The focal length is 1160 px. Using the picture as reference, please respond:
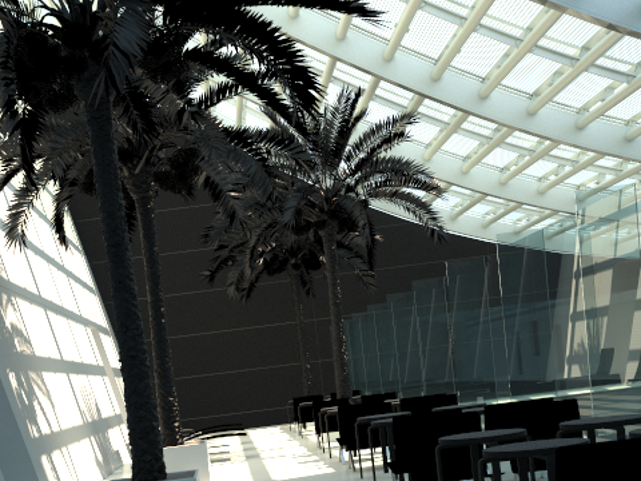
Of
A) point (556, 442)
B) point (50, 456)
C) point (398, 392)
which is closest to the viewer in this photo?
point (556, 442)

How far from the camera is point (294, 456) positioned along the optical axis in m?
20.4

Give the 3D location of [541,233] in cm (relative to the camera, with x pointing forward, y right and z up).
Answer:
(1322, 237, 4)

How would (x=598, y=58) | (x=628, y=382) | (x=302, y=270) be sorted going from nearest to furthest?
(x=628, y=382) < (x=598, y=58) < (x=302, y=270)

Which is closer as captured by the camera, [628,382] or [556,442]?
[556,442]

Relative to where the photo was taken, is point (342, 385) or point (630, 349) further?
point (342, 385)

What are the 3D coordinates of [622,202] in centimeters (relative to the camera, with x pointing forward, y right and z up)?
(1039, 252, 27)

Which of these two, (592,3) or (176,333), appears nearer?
(592,3)

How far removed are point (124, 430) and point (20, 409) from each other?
41.6 ft

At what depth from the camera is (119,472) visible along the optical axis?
21.6 m

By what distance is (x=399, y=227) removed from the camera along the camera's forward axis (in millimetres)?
35892

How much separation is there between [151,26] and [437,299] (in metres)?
9.31

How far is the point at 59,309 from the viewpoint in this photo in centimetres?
2313

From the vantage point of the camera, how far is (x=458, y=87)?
76.7ft

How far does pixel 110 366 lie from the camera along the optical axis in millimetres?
29779

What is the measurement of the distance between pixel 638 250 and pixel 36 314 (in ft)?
38.9

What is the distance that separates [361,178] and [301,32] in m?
3.22

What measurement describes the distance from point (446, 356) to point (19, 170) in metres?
7.07

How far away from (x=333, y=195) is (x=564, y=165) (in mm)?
5692

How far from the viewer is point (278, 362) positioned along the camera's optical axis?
35.1 metres

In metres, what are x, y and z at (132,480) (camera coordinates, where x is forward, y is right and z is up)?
(10.38, -1.70, -2.13)

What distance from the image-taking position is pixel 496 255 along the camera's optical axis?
605 inches

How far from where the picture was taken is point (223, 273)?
1390 inches
